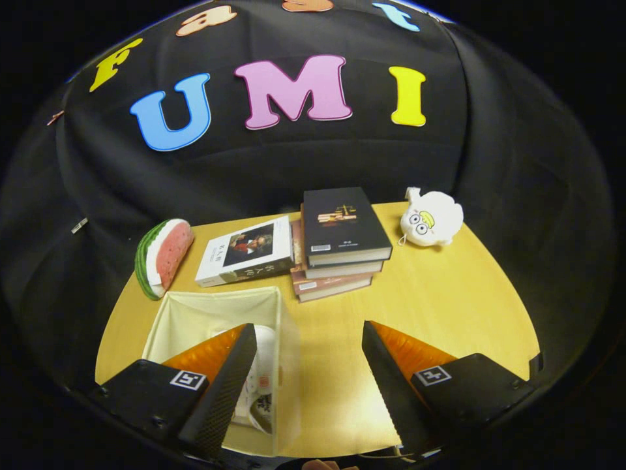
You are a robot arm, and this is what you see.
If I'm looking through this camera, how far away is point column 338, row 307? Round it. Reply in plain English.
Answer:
The z-distance from the camera to point column 338, row 307 is 42 centimetres.
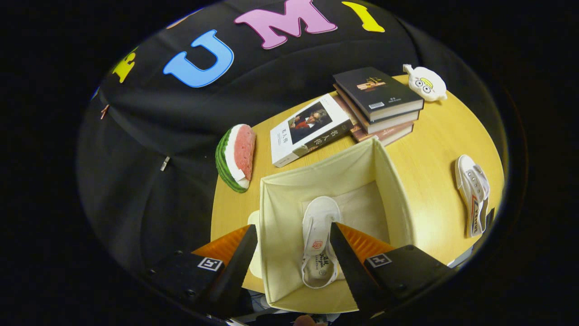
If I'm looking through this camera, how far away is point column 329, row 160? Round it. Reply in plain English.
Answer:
The z-distance from the camera to point column 329, row 160 is 21 centimetres.
